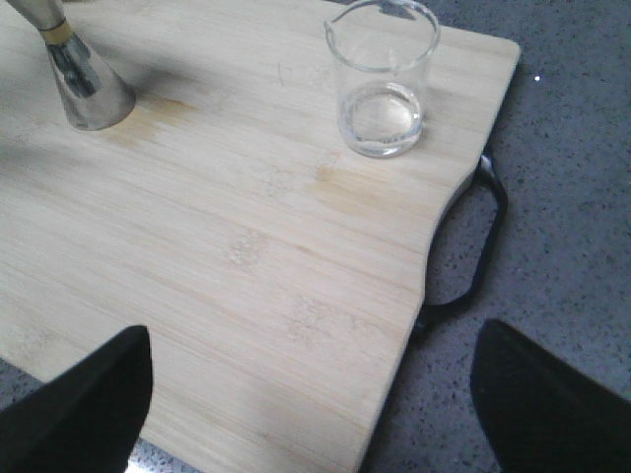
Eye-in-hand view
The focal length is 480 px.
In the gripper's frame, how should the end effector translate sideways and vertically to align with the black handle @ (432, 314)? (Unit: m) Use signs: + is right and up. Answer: [0.05, -0.04]
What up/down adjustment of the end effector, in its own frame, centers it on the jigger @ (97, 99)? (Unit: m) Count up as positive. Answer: 0.04
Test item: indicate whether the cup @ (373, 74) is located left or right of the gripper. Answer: right
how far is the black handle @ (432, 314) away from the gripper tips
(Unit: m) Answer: 0.10
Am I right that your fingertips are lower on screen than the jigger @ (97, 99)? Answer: yes
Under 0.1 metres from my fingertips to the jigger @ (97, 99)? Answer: no
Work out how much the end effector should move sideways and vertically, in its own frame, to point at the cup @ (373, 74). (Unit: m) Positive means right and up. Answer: [0.02, 0.06]
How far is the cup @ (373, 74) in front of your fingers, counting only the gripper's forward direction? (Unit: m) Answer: 0.12
